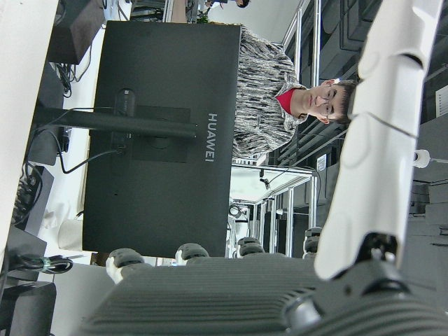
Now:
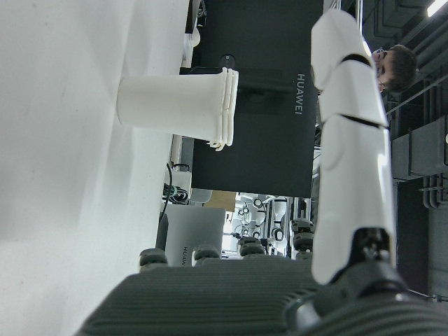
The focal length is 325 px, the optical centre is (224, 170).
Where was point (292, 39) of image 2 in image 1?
[203, 72]
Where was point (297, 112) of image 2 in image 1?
[208, 159]
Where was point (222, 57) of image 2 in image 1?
[121, 91]
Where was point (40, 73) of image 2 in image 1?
out of view
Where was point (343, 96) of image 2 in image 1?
moved
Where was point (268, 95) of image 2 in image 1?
[174, 139]
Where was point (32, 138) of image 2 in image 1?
out of view
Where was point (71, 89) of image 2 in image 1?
out of view
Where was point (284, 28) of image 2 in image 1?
[194, 58]
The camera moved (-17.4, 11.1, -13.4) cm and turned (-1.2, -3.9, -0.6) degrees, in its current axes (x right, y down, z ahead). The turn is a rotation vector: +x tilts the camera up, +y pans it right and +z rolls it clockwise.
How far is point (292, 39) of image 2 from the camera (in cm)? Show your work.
In image 1: (203, 72)
Lens distortion: small
Corrected for the turn = (203, 72) rotated by (1.2, 3.9, 0.6) degrees = (226, 65)
Parallax in x = 226 - 292 = -66 px
Pixels from centre = 226 - 224 = 2 px
Depth = (focal length * move right - pixels from centre * move ahead) / parallax = (325 * (-17.4) - 2 * (-13.4)) / (-66) = (-5655 - (-26.8)) / (-66) = -5628.2 / (-66) = 85.3 cm
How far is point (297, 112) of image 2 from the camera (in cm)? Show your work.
In image 1: (208, 159)
Lens distortion: small
Corrected for the turn = (208, 159) rotated by (1.2, 3.9, 0.6) degrees = (230, 152)
Parallax in x = 230 - 297 = -67 px
Pixels from centre = 230 - 224 = 6 px
Depth = (focal length * move right - pixels from centre * move ahead) / parallax = (325 * (-17.4) - 6 * (-13.4)) / (-67) = (-5655 - (-80.4)) / (-67) = -5574.6 / (-67) = 83.2 cm
